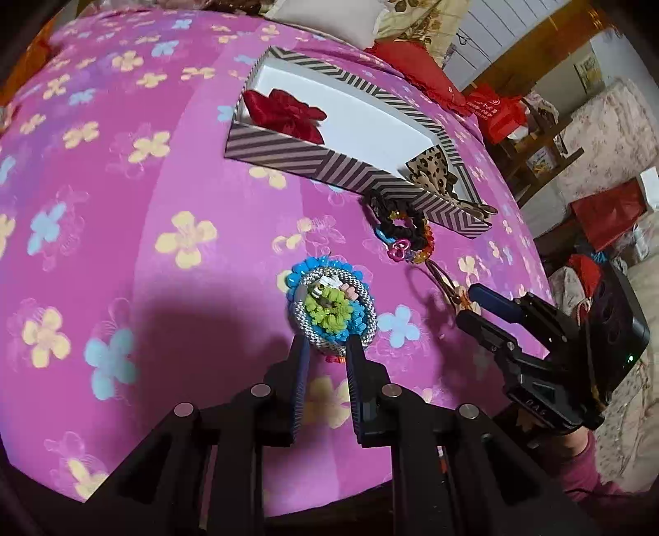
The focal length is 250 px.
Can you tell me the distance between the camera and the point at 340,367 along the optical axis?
157 mm

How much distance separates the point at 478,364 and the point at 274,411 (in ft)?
0.784

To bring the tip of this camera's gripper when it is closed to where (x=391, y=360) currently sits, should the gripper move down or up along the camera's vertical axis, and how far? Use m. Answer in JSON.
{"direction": "down", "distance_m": 0.027}

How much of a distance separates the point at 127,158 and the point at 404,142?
0.346m

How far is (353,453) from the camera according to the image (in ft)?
0.446

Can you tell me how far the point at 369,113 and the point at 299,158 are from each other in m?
0.217

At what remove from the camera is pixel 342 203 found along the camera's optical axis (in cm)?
21.4

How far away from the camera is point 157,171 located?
0.467 feet

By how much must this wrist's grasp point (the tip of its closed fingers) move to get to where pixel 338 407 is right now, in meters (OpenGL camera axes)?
(0.006, -0.048, -0.015)

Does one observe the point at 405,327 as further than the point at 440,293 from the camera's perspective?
No

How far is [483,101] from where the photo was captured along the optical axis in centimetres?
91.4

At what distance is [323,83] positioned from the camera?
291 millimetres

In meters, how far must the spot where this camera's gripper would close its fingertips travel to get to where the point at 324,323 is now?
0.017

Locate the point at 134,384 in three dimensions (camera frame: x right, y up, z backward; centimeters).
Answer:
(-10.3, -5.7, -9.6)

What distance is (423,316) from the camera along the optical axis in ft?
0.686

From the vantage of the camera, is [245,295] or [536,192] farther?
[536,192]

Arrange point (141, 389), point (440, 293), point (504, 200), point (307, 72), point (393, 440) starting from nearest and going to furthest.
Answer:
1. point (393, 440)
2. point (141, 389)
3. point (440, 293)
4. point (307, 72)
5. point (504, 200)

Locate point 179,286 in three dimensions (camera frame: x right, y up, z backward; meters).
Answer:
(-0.086, -0.006, -0.128)

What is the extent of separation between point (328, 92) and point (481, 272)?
325 mm

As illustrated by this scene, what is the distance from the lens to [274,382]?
0.280 feet

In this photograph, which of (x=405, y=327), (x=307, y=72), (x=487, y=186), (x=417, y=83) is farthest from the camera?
(x=417, y=83)

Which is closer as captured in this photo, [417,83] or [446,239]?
[446,239]

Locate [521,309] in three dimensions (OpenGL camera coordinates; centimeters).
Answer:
(16.8, -2.8, -17.4)

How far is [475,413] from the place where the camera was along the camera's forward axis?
0.061 m

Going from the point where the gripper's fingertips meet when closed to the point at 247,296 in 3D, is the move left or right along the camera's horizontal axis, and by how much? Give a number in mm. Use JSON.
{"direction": "left", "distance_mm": 49}

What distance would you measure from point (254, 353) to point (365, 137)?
274 millimetres

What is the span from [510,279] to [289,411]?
1.367 ft
